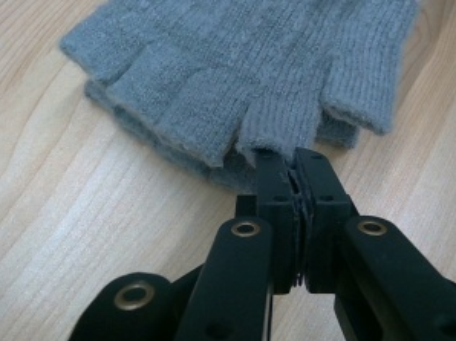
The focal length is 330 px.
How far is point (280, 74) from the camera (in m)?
0.136
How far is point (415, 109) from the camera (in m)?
0.163
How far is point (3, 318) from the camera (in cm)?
11.8
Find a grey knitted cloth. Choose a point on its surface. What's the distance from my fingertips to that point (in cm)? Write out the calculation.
Where the fingertips would meet: pixel (281, 169), depth ≈ 10.8 cm
Grey knitted cloth: pixel (228, 78), depth ≈ 13.4 cm
Forward = object depth - fingertip depth = 13.4 - 10.8 = 2.6 cm
Right of the fingertips ≈ -2.0 cm
Down from the fingertips ≈ -3.8 cm
Straight-line distance = √(forward² + right² + down²) = √(2.6² + (-2.0)² + (-3.8)²) = 5.0 cm
